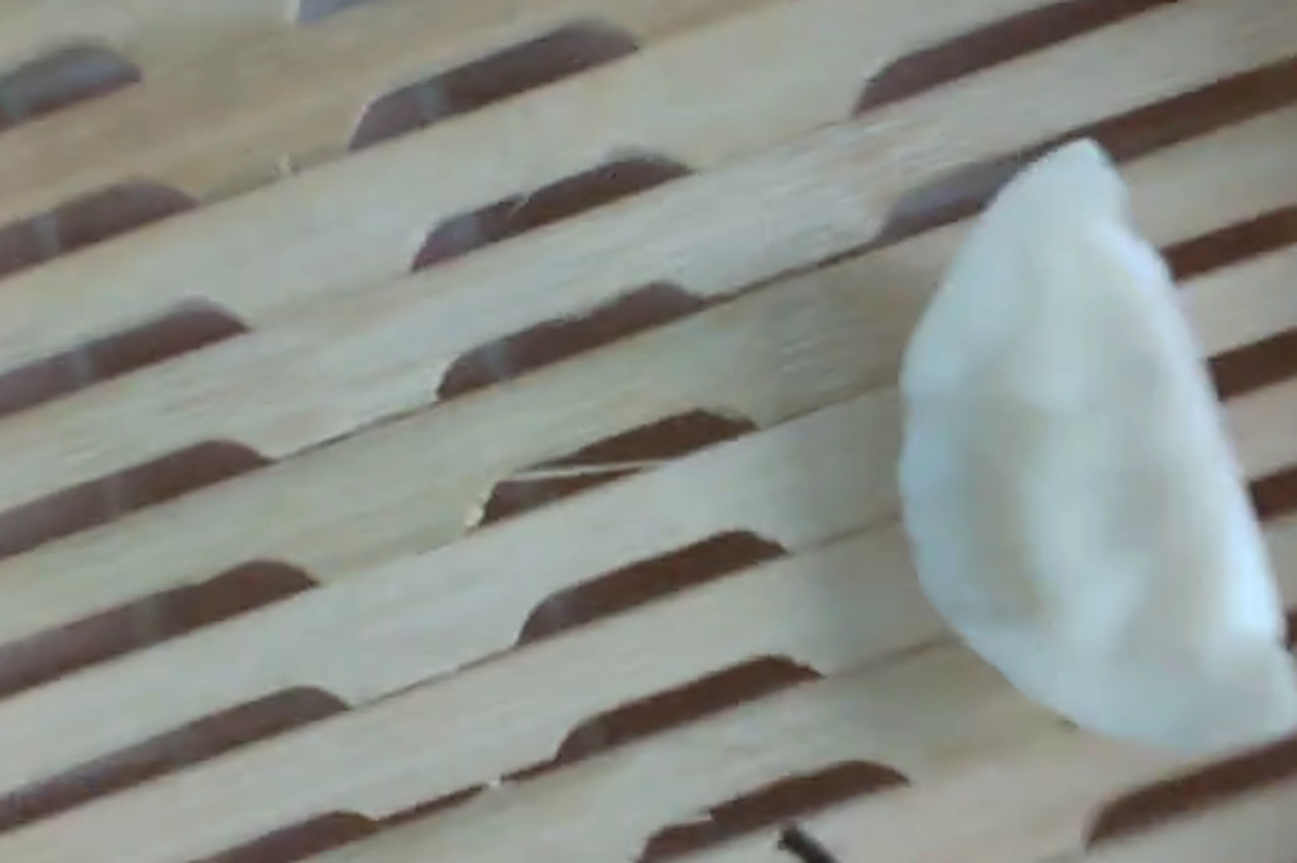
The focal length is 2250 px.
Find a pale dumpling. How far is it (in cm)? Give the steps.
Location: (1068, 470)
Edge pixels: (978, 220), (1154, 748)
Apparent size = √((1154 − 978)² + (748 − 220)²) = 557 px
Actual size ≈ 5.5 cm
Distance = focal length × actual size ÷ apparent size = 2250 × 5.5 ÷ 557 = 22.2 cm
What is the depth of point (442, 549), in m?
0.235
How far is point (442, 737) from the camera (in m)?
0.237
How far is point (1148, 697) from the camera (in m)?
0.223
